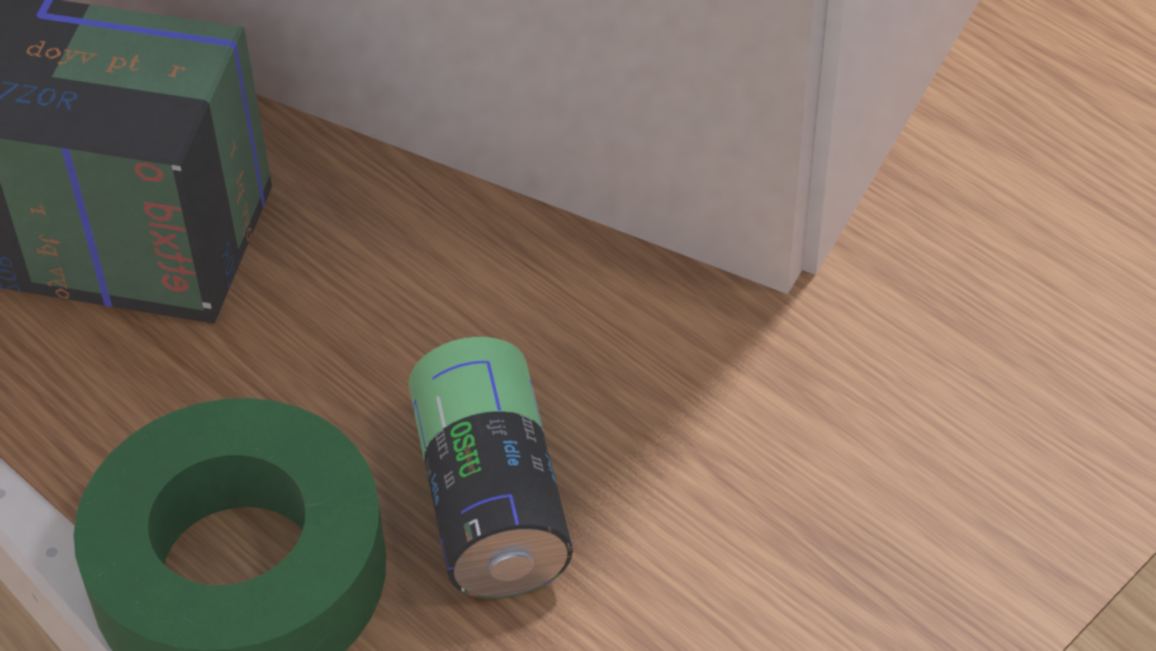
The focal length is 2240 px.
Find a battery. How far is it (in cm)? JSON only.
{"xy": [489, 468], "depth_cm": 45.4}
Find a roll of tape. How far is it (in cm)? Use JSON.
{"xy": [215, 477], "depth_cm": 47.1}
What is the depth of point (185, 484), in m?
0.467
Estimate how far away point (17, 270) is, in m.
0.513
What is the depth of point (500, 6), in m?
0.493
